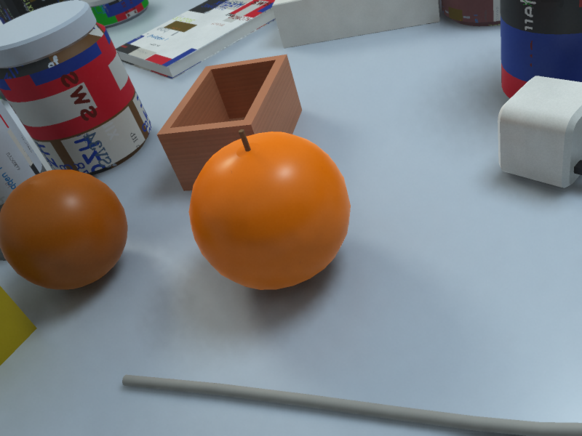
line length the jar seen at 71,89 to the tray seen at 229,103 (centimetres) = 11.1
depth at the jar seen at 71,89 (centimetres) = 37.0
more distant: the tray seen at 229,103 or the ball seen at 62,229 = tray
the spot at 190,128 depth value (centimetres) = 33.3
the ball seen at 62,229 to the spot at 109,354 dist (centimetres) = 6.7
